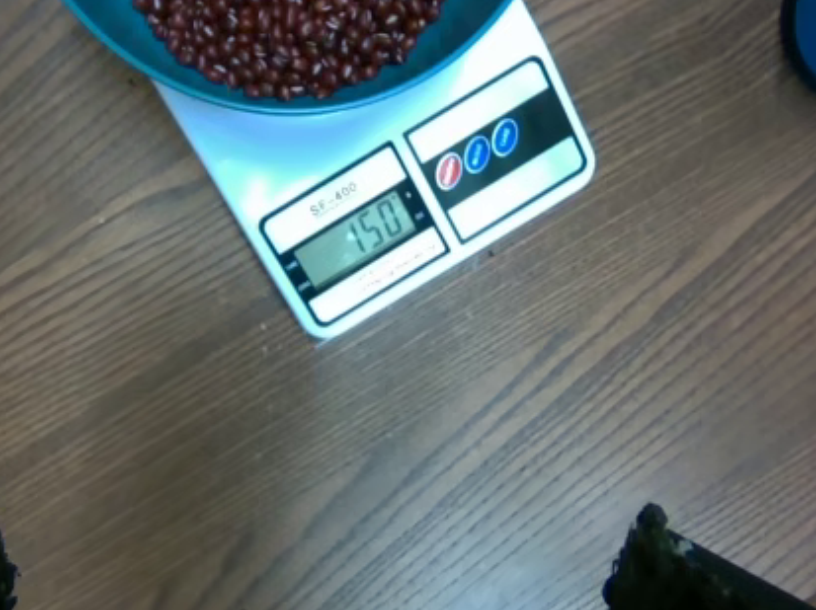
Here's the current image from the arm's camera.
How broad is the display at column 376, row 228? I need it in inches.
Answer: 0.8 inches
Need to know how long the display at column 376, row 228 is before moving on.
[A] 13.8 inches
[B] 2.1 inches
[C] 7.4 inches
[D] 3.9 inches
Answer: B
